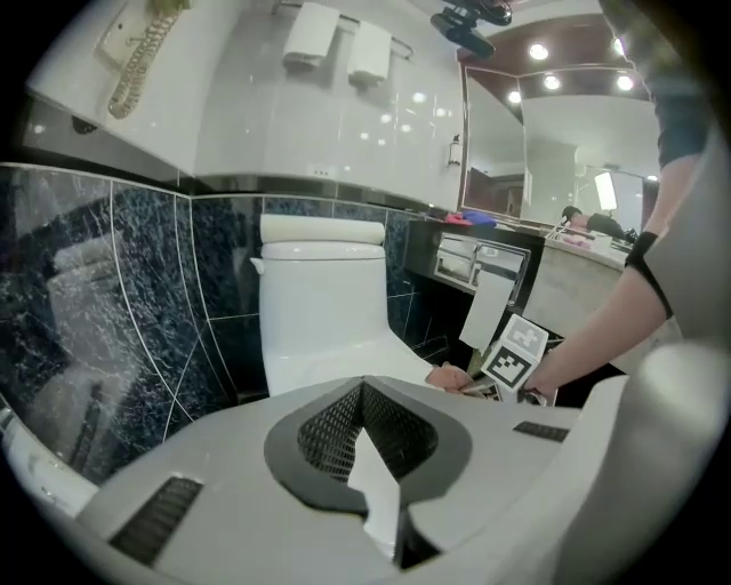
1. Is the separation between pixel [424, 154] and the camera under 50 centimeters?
no
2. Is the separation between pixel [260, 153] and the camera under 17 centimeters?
no
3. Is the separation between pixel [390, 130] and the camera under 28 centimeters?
no
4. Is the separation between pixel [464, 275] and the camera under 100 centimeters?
yes
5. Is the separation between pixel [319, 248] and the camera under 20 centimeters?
no
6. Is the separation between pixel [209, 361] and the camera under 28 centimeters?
no
